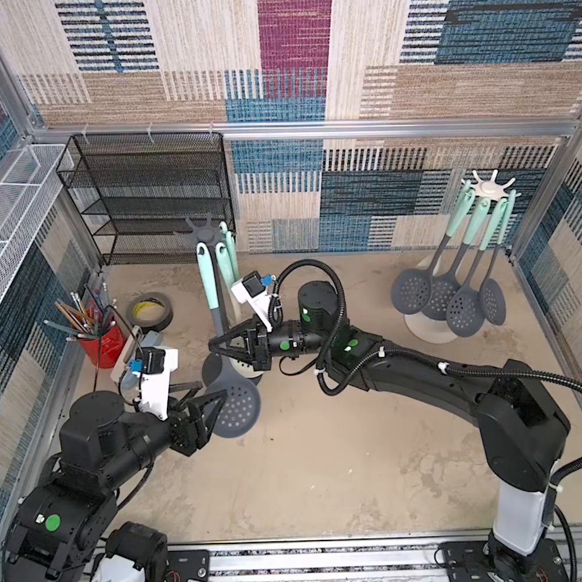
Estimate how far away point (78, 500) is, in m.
0.47
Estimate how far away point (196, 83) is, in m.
0.89
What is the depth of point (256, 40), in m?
0.82
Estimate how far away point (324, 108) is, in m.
0.94
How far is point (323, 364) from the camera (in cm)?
65.4
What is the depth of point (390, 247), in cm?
126.9
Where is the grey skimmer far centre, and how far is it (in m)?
(411, 288), 0.973 m
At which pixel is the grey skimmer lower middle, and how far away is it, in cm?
(466, 310), 93.5 cm
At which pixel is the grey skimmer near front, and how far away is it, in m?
(492, 299), 0.955 m
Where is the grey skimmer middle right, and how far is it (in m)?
(442, 286), 0.957 m
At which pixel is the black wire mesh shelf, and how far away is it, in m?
(138, 193), 1.102 m
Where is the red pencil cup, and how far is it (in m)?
(88, 319), 0.968 m
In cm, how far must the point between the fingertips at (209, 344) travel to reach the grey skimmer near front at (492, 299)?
62.3
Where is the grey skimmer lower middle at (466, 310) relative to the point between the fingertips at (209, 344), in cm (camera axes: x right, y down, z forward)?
50.8, -5.1, 21.4
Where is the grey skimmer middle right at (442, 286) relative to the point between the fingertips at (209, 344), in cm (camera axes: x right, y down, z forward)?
46.5, -10.2, 23.6
